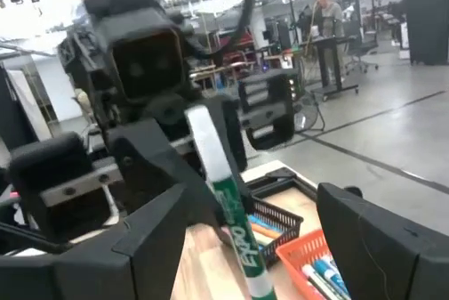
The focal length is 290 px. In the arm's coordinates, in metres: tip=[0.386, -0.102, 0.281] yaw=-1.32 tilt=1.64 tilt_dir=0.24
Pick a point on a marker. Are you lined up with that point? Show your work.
Marker: pixel (225, 203)
Going straight down, the gripper lands at: (261, 250)
Offset right in the image ≈ -0.011 m
Offset up in the image ≈ 0.006 m
Image right, in the arm's axes = (cos(yaw), sin(yaw)) = (cos(-1.32), sin(-1.32)) = (0.248, -0.969)
Image up, in the arm's axes = (-sin(yaw), cos(yaw)) = (0.969, 0.248)
Move = offset right × image right + offset up × image up = -0.011 × (0.248, -0.969) + 0.006 × (0.969, 0.248) = (0.003, 0.012) m
New position = tip + move = (0.386, -0.102) + (0.003, 0.012) = (0.389, -0.090) m
Length of the move = √(0.003² + 0.012²) = 0.012 m
Lined up (within 0.02 m)? 0.012 < 0.02, so yes
